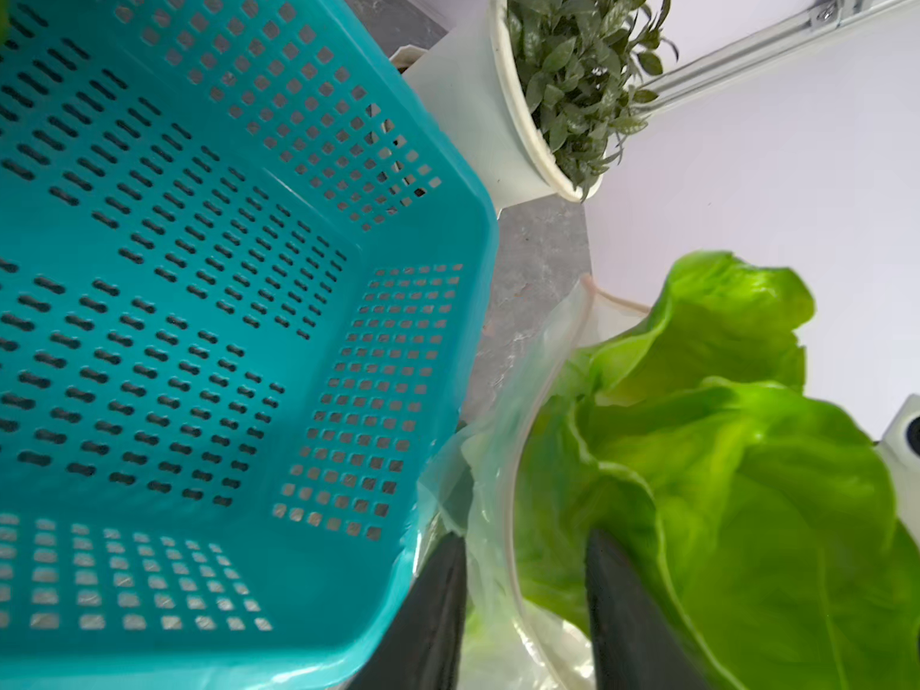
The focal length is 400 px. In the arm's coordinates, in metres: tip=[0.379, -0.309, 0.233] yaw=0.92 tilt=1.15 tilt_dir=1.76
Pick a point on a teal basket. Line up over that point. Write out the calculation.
Teal basket: at (219, 215)
Going straight down, the gripper lands at: (518, 555)
Gap right in the image ≈ -0.012 m
Gap up in the image ≈ 0.148 m
Image right, in the arm's axes = (cos(yaw), sin(yaw)) = (cos(0.92), sin(0.92)) = (0.606, 0.796)
Image up, in the arm's axes = (-sin(yaw), cos(yaw)) = (-0.796, 0.606)
Move = gap right * image right + gap up * image up = -0.012 * (0.606, 0.796) + 0.148 * (-0.796, 0.606) = (-0.125, 0.080) m
New position = tip + move = (0.379, -0.309) + (-0.125, 0.080) = (0.254, -0.229) m
Distance to move = sqrt((-0.125)^2 + 0.080^2) = 0.148 m
Lined up before moving (within 0.02 m)? 0.148 >= 0.02, so no
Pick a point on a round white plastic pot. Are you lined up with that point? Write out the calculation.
Round white plastic pot: at (464, 81)
Going straight down, the gripper lands at: (518, 555)
Gap right in the image ≈ 0.082 m (measured parallel to the ground, though from here the point appears left of the landing spot)
Gap up in the image ≈ 0.260 m
Image right, in the arm's axes = (cos(yaw), sin(yaw)) = (cos(0.92), sin(0.92)) = (0.606, 0.796)
Image up, in the arm's axes = (-sin(yaw), cos(yaw)) = (-0.796, 0.606)
Move = gap right * image right + gap up * image up = 0.082 * (0.606, 0.796) + 0.260 * (-0.796, 0.606) = (-0.157, 0.223) m
New position = tip + move = (0.379, -0.309) + (-0.157, 0.223) = (0.222, -0.086) m
Distance to move = sqrt((-0.157)^2 + 0.223^2) = 0.273 m
Lined up (within 0.02 m)? 0.273 >= 0.02, so no
